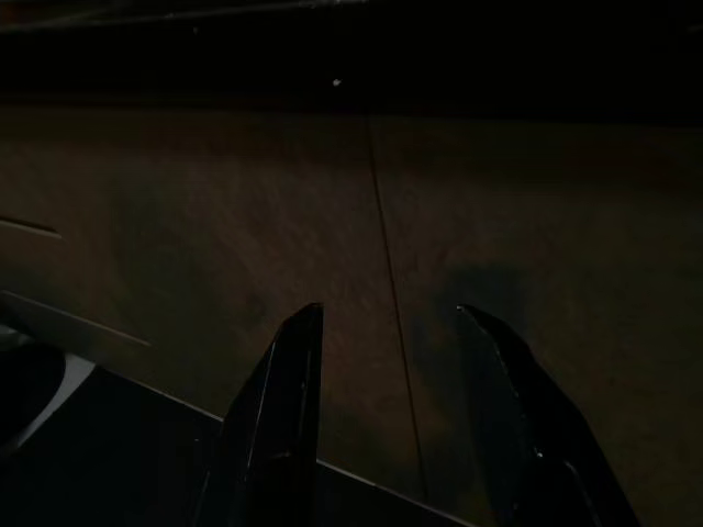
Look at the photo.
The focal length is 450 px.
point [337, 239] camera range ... 37.1 cm.
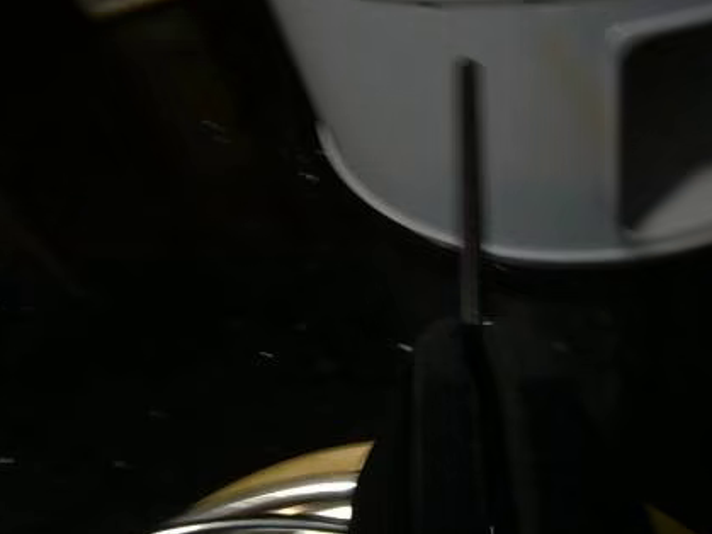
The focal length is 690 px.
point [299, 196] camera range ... 28.5 cm.
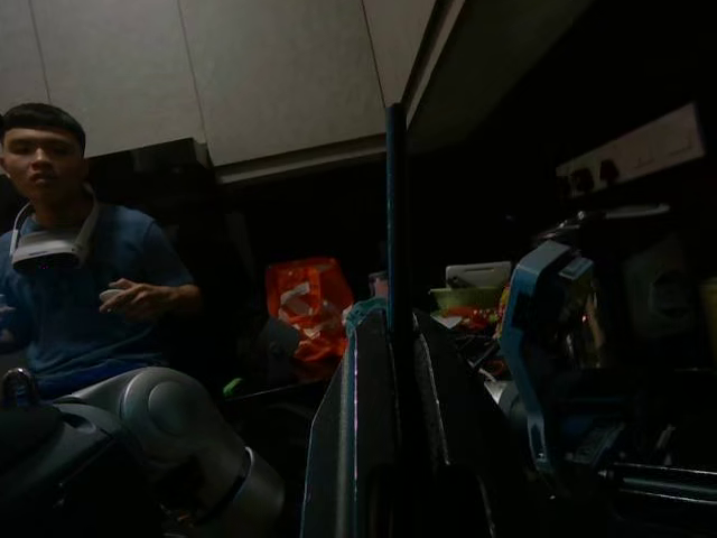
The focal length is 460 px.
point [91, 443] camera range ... 21.6 cm.
